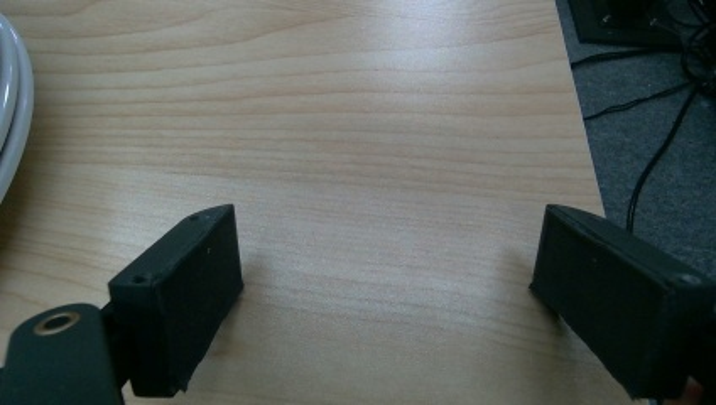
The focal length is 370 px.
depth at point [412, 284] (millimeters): 101
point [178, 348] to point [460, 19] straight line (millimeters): 156
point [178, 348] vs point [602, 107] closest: point [178, 348]
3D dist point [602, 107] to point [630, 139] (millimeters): 125
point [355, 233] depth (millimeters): 108
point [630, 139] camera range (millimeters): 1003
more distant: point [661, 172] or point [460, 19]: point [661, 172]
